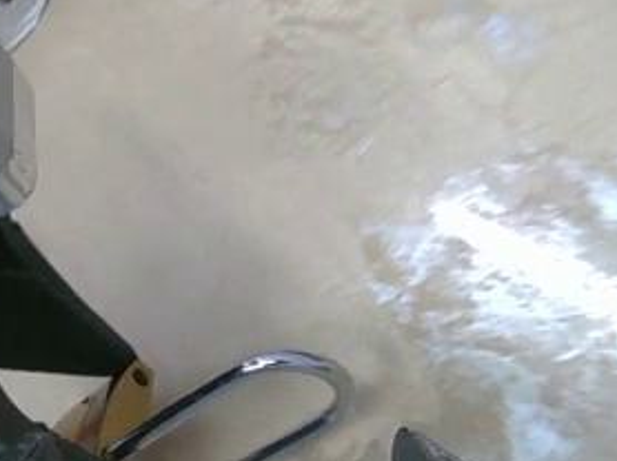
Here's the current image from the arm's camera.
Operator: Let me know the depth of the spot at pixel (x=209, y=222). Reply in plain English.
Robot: The estimated depth of the spot at pixel (x=209, y=222) from the camera is 0.350 meters.
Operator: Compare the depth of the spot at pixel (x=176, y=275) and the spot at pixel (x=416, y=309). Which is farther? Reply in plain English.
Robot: In this photo, of the spot at pixel (x=176, y=275) and the spot at pixel (x=416, y=309), the more distant one is the spot at pixel (x=176, y=275).
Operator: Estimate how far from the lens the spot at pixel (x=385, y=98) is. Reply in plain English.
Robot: The image puts the spot at pixel (x=385, y=98) at a depth of 0.322 meters.
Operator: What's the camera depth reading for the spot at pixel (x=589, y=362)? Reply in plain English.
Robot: From the look of it, the spot at pixel (x=589, y=362) is 0.253 meters from the camera.
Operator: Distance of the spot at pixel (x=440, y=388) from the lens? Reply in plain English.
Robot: The distance between the lens and the spot at pixel (x=440, y=388) is 0.275 meters.
